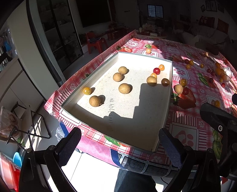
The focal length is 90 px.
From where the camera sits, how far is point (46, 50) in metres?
0.824

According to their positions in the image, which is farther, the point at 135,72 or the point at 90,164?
the point at 90,164

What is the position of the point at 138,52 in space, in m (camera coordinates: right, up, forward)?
(0.094, 0.209, 0.404)

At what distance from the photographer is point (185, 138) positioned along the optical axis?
5.20 inches

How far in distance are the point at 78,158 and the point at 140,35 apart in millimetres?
2144

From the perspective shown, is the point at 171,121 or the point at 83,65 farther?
the point at 83,65

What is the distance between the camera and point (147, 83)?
0.228 meters

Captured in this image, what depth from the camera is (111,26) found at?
290.8cm

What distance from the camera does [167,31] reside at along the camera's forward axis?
3.053 m

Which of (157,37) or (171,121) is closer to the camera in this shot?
(171,121)

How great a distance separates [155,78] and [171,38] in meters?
3.223

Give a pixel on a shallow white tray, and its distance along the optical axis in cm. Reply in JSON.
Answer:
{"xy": [169, 97], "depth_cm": 16.7}

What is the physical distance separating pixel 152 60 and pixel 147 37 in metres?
0.485

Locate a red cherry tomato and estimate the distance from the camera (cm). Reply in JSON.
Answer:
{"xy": [156, 71], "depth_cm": 25.4}

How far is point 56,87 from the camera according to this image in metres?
1.162

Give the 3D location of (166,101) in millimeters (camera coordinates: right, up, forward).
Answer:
(108, -11, 192)

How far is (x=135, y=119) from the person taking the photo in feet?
0.577

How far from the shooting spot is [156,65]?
0.296 meters

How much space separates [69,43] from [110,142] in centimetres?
205.7
